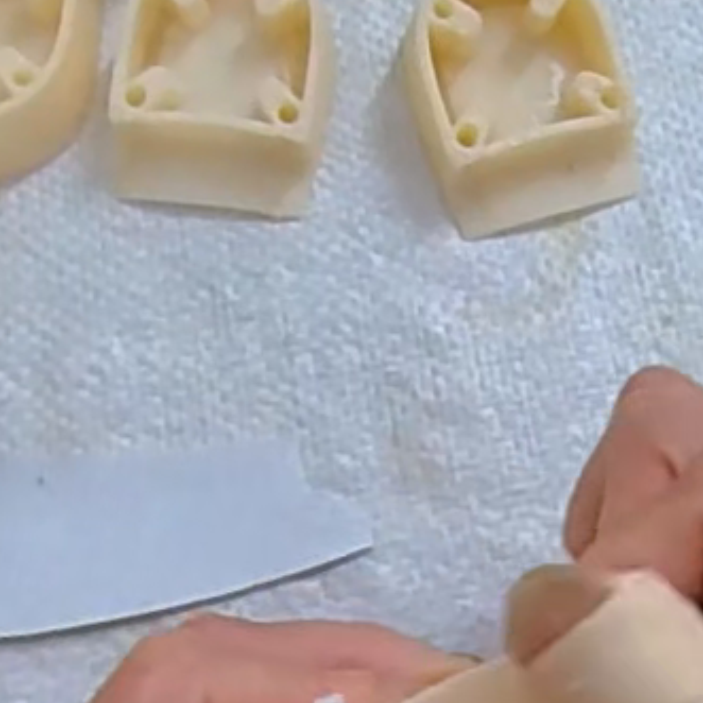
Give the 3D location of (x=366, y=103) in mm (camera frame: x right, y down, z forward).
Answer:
(3, -59, 297)

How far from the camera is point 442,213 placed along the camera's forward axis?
0.290m

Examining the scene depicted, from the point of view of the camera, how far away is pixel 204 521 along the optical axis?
0.271 meters

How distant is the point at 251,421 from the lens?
0.278 meters

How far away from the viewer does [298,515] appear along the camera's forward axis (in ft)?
0.890

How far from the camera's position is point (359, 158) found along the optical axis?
29.4 centimetres

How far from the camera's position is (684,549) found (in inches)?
6.53

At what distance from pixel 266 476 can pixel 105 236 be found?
6.7 centimetres

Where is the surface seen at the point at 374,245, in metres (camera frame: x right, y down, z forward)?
(0.005, -0.024, 0.289)

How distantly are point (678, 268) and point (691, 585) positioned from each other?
0.132 metres

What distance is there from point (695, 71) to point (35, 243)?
0.528ft

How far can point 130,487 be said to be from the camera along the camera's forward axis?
0.897 ft

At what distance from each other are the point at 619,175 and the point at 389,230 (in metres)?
0.055

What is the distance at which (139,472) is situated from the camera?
0.275m

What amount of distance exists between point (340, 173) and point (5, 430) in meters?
0.093

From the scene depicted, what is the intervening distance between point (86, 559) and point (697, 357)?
13.8cm

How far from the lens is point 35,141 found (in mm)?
286

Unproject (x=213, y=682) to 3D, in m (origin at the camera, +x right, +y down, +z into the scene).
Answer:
(-0.018, 0.043, 0.171)
